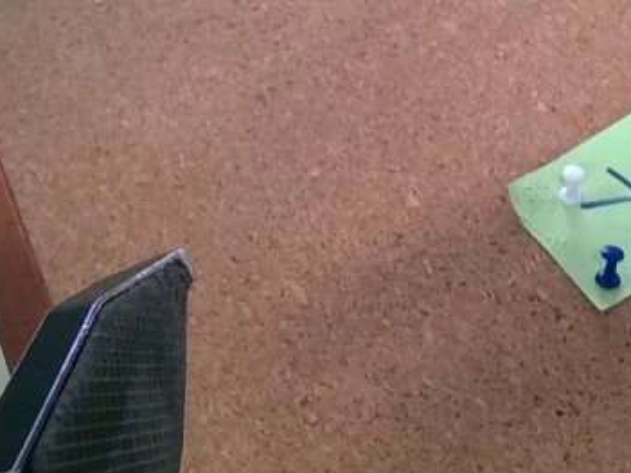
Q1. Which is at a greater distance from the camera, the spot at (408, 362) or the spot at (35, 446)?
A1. The spot at (408, 362)

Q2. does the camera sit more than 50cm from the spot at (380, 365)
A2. No

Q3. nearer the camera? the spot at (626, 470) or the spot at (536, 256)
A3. The spot at (626, 470)

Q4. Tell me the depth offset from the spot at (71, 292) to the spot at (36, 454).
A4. -17.5cm

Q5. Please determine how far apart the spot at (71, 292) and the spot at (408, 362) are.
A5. 11.2cm

